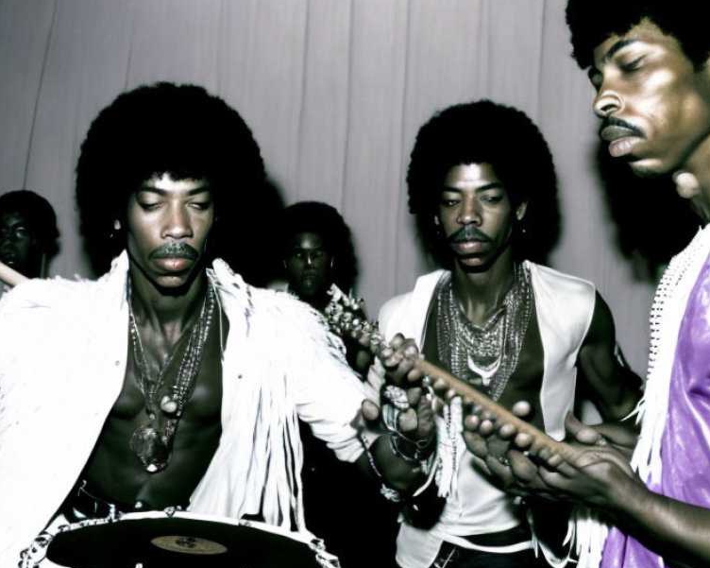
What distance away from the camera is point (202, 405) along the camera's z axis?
118 inches

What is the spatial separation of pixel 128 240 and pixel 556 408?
1.75 meters

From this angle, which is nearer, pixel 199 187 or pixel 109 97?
pixel 199 187

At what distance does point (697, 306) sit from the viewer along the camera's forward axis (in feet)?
5.46

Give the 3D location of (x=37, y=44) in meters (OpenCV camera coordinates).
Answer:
(-2.02, -1.52, 5.54)

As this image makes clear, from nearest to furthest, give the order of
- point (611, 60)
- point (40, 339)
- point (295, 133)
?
point (611, 60) < point (40, 339) < point (295, 133)

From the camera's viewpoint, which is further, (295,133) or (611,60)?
(295,133)

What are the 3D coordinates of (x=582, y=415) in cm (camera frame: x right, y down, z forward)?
(125, 72, 462)

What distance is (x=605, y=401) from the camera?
3.49 meters

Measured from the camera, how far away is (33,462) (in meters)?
2.72

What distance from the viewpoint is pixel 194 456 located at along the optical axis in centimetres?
295

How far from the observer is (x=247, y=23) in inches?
210

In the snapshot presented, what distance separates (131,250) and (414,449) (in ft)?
4.23

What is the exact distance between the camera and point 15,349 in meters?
2.87

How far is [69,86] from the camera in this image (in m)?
5.51

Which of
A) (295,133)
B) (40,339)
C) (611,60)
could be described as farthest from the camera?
(295,133)

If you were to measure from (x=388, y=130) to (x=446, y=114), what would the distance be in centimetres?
99

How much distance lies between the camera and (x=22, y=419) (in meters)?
2.80

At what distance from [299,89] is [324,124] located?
26cm

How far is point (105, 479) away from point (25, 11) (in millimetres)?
3814

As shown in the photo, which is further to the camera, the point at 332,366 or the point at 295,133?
the point at 295,133

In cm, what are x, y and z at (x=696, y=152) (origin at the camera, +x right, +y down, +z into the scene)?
(73, -28, 179)

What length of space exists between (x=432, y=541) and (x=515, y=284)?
3.69 feet
